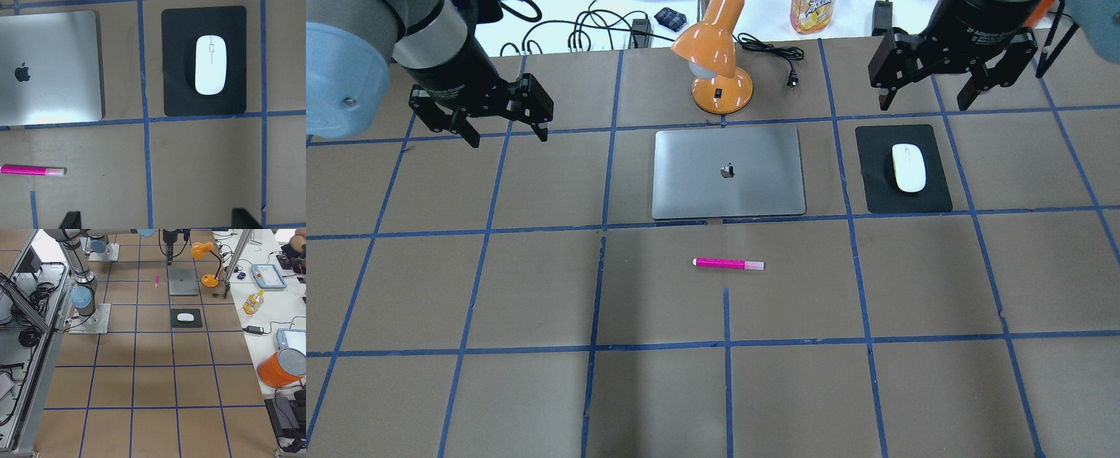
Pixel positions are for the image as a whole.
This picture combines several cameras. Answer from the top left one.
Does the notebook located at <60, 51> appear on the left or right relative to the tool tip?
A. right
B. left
B

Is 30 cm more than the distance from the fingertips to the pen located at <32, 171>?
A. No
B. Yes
A

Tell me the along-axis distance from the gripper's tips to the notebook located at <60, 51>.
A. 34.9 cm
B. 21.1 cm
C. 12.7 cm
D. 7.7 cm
A

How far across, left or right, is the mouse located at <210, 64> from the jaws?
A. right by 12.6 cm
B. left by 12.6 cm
A

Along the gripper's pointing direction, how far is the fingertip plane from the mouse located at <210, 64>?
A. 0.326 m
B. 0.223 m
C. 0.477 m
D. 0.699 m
A

